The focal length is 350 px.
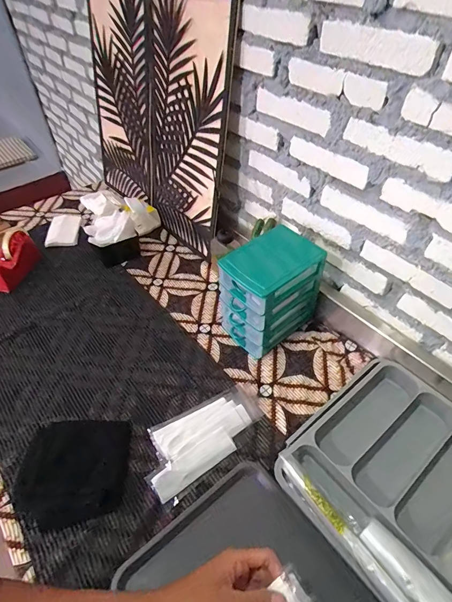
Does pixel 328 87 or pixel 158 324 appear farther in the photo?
pixel 158 324

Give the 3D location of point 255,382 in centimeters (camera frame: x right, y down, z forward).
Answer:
(6.2, 17.5, 75.2)

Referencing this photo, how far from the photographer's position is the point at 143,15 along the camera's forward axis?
35.47 inches

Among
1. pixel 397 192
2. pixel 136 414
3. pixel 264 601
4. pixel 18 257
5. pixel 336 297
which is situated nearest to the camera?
pixel 264 601

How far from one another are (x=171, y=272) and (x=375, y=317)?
565mm

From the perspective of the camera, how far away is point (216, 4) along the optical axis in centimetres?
67.4

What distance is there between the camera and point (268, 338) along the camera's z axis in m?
0.764

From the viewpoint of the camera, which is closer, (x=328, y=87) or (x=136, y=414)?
(x=328, y=87)

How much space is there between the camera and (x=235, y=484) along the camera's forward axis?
59.6cm

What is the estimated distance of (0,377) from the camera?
76.6cm

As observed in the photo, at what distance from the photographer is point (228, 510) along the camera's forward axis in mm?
574

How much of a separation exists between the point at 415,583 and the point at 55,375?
716 millimetres

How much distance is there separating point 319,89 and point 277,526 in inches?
29.11

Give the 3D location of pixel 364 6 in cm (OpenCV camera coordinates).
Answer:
(19.8, -42.1, 50.0)

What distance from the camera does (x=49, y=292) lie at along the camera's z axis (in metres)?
0.949

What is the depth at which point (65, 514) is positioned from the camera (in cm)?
55.9

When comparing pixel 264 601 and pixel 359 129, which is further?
pixel 359 129

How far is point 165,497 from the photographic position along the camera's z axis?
0.581 metres

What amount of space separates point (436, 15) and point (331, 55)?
164 mm

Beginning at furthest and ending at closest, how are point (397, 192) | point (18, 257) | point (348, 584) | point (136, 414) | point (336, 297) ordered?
1. point (18, 257)
2. point (336, 297)
3. point (136, 414)
4. point (397, 192)
5. point (348, 584)

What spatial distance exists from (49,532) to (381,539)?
499mm

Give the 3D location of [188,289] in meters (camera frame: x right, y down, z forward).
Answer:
(-0.103, -0.031, 0.959)

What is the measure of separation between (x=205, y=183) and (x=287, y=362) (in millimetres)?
506
